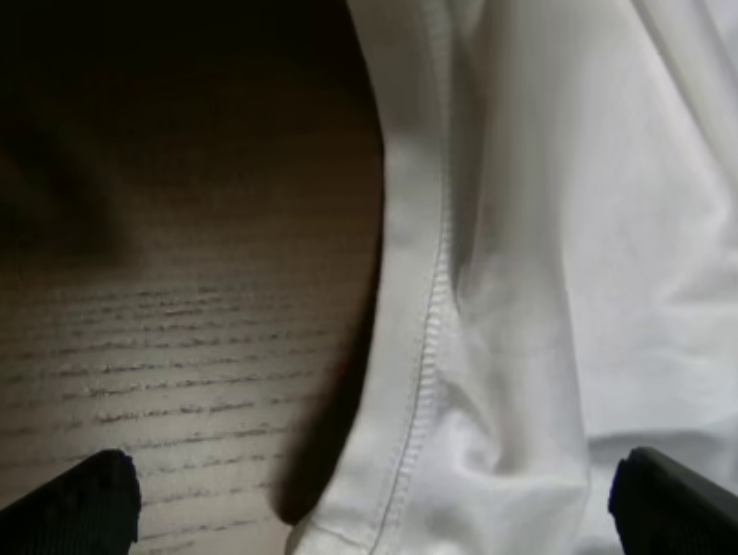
whats the distance to the white cloth at (670, 111) from the gripper fingers
In centimetres, please. Digits only.
Answer:
13.9
